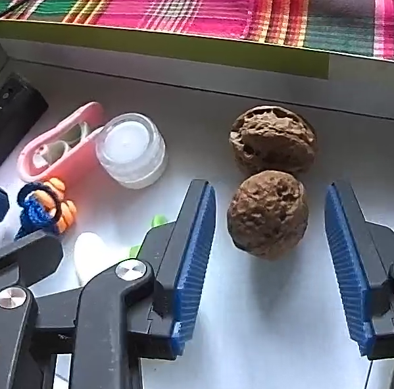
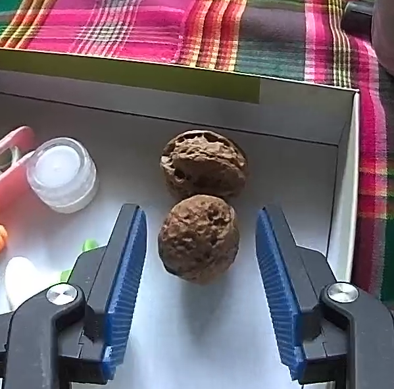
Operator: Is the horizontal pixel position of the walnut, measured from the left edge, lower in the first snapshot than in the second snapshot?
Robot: no
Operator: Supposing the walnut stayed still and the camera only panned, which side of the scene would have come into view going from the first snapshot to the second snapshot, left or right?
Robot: right
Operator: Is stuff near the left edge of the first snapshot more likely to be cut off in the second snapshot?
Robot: yes
